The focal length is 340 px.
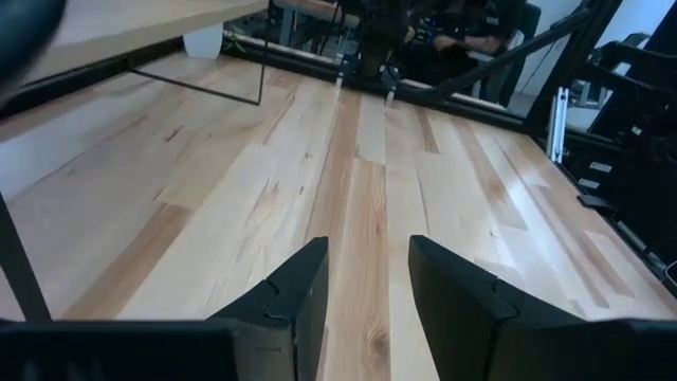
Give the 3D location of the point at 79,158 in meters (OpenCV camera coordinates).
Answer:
(-0.252, -0.035, 0.327)

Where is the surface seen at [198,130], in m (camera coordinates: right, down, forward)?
(-0.177, -0.079, 0.424)

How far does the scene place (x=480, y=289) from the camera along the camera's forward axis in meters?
0.07

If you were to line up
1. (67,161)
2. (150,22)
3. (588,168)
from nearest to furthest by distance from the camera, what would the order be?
(150,22), (67,161), (588,168)

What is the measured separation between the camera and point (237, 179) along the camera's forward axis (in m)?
0.36

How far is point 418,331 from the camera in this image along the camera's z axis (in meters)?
0.26

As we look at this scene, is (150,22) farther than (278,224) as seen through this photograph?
No

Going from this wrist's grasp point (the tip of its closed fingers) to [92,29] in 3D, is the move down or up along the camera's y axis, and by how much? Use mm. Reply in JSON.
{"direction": "up", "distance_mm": 110}

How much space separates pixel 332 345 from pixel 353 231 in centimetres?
12.5

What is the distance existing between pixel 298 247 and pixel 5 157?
27.5cm

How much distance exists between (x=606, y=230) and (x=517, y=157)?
0.20 metres

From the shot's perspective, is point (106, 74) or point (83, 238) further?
point (106, 74)

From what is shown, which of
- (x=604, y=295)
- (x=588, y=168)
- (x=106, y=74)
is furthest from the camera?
(x=588, y=168)

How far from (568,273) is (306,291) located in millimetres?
390

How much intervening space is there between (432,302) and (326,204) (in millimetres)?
278

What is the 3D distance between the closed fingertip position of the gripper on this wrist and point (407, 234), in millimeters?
251

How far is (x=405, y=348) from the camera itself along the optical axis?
24.3 cm

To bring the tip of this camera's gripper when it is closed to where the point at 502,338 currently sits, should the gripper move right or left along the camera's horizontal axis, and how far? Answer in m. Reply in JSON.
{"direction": "right", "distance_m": 0.017}

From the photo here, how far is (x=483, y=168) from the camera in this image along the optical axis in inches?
21.09

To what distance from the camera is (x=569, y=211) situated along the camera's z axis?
0.49 m

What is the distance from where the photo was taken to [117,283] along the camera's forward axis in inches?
9.08

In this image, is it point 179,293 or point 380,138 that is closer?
point 179,293

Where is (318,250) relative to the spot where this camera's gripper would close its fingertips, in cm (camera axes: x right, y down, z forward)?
(-1.6, -0.4, -1.6)

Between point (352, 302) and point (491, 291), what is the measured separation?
20.8 centimetres

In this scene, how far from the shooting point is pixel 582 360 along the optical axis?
41mm

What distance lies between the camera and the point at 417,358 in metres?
0.24

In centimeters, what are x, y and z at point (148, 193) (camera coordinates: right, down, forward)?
(-17.5, -0.1, 31.0)
